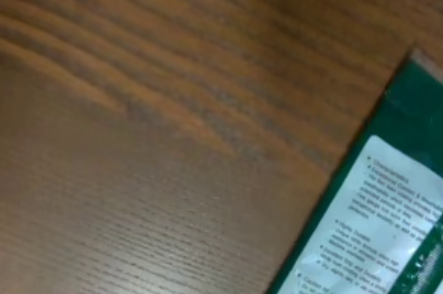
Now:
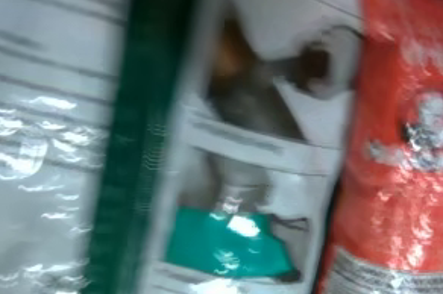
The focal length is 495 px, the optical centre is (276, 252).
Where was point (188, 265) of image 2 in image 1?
out of view
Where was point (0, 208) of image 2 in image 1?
out of view
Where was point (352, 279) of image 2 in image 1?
out of view
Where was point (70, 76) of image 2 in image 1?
out of view
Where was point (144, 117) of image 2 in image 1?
out of view
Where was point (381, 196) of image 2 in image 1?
out of view
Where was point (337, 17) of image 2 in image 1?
out of view
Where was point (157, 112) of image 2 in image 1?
out of view
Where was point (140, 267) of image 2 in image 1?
out of view
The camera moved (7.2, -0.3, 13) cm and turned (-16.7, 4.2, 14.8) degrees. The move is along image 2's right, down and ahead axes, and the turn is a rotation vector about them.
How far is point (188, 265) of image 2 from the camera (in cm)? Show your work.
In image 1: out of view, so can't triangulate
Estimated depth ≈ 15.7 cm
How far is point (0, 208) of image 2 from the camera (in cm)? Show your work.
In image 1: out of view, so can't triangulate
Estimated depth ≈ 14.4 cm
